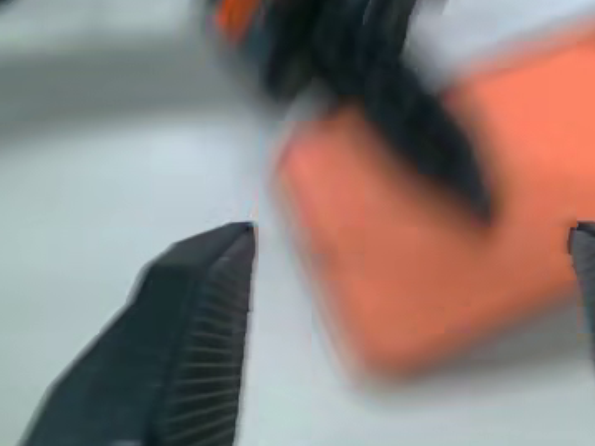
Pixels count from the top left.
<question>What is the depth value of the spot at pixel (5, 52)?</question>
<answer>about 304 mm</answer>
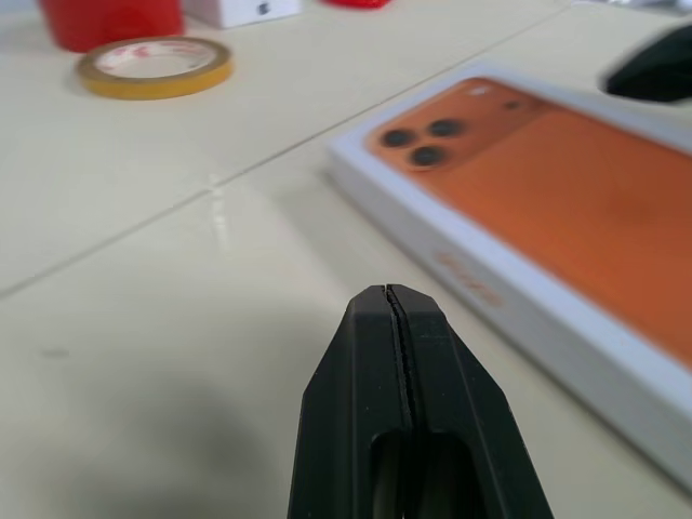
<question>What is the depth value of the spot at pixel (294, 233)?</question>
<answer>about 182 mm</answer>
